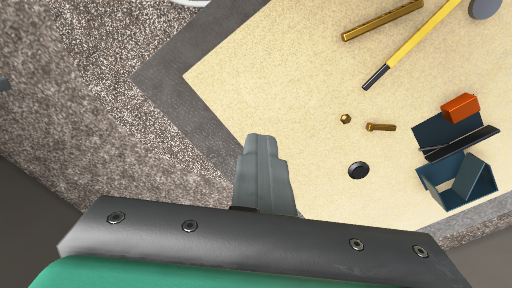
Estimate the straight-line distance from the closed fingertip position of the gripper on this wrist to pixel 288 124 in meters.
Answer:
0.338

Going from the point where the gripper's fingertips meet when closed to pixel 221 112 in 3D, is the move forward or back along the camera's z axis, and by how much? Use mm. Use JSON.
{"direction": "forward", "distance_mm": 319}

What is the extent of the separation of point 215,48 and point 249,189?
38.0 centimetres

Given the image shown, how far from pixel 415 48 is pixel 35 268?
183.7cm

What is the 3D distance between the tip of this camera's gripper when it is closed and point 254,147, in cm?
2.4

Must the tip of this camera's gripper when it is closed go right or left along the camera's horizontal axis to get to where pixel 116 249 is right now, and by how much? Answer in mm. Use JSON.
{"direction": "left", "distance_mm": 37}

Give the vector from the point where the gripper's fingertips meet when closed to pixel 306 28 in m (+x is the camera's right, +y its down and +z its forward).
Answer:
(0.084, -0.200, 0.244)

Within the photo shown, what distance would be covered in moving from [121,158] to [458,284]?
1554 mm

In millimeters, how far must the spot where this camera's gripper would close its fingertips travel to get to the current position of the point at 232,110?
328

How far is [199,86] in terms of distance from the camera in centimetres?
45.9

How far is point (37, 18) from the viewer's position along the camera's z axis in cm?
104.2

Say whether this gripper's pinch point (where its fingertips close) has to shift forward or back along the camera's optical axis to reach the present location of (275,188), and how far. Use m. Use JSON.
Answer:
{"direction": "back", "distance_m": 0.055}

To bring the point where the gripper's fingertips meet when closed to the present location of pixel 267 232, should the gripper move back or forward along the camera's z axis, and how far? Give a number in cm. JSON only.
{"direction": "back", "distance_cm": 9.3}

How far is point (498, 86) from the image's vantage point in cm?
45.1

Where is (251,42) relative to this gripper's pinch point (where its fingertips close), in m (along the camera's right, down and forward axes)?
(-0.010, -0.181, 0.256)

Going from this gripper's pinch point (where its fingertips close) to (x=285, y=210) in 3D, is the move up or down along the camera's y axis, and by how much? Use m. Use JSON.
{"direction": "down", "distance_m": 0.026}

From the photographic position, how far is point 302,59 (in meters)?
0.433

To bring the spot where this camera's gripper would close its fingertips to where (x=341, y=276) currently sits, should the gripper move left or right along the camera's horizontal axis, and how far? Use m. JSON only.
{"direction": "right", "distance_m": 0.020}

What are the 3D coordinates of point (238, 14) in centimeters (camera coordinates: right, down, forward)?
(-3.0, -22.2, 40.8)

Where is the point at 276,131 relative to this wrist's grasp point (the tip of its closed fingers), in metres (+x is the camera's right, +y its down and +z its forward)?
(0.041, -0.028, 0.337)
